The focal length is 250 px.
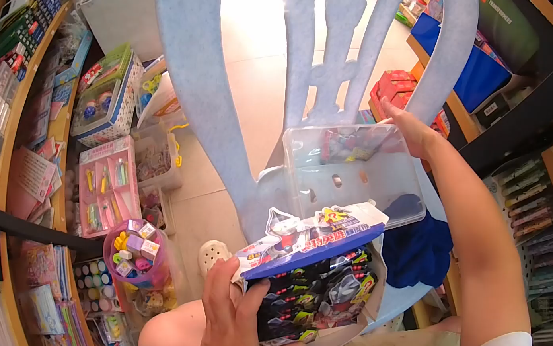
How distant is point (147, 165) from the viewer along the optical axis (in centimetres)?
79.3

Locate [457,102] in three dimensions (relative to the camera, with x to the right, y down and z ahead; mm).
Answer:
(340, -133, 357)

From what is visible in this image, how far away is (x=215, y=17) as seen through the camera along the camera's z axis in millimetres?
178

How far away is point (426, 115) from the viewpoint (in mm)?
389

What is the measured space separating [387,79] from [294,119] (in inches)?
13.54

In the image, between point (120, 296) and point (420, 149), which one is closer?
point (420, 149)

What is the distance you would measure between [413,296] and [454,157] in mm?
260

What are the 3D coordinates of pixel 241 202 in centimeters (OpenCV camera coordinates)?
(-5.3, 4.5, 36.7)

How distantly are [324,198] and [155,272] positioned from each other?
441 mm

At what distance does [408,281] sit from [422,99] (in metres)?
0.33

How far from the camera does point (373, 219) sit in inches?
9.98

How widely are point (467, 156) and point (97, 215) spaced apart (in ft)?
3.15

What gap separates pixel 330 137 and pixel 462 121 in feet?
0.86

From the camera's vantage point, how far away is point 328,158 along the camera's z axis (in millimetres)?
446

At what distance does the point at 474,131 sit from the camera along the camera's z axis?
1.109 ft

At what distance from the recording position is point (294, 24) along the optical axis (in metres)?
0.24

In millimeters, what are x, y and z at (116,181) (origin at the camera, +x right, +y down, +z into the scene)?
(-494, 28, 638)

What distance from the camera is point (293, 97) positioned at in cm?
34.8

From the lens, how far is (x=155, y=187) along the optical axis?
2.354 ft
